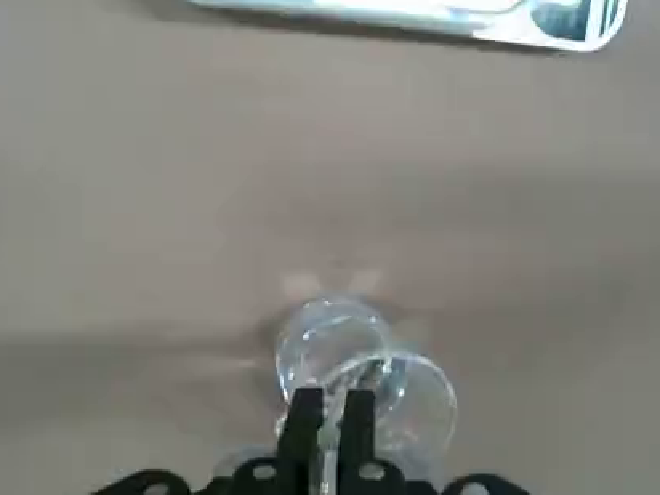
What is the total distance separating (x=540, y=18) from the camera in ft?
0.825

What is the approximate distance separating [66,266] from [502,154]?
193mm

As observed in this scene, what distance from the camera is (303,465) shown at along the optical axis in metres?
0.120

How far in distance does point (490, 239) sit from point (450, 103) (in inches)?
2.67

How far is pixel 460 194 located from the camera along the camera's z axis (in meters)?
0.283

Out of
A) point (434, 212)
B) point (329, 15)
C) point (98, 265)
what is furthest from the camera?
point (434, 212)

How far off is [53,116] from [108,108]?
1.9cm

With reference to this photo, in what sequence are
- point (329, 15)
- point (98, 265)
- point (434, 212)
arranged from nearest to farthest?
1. point (329, 15)
2. point (98, 265)
3. point (434, 212)

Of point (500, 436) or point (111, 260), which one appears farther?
point (500, 436)

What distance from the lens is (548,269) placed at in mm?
304

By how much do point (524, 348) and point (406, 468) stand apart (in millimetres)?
83

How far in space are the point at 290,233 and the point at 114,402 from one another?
10.2cm

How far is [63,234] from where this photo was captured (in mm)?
248

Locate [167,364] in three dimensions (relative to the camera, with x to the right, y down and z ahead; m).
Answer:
(-0.068, 0.049, 0.270)

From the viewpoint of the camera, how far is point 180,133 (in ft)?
0.815

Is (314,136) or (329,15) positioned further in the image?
(314,136)

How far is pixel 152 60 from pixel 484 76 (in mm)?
141

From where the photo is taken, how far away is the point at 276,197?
10.36 inches

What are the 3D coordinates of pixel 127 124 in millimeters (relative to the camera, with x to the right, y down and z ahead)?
(-78, -48, 243)

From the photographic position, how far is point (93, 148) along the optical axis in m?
0.242

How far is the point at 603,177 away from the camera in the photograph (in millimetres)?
299

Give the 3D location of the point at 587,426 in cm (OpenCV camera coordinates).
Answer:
(14.0, 9.8, 33.3)

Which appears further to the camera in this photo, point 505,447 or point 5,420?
point 505,447
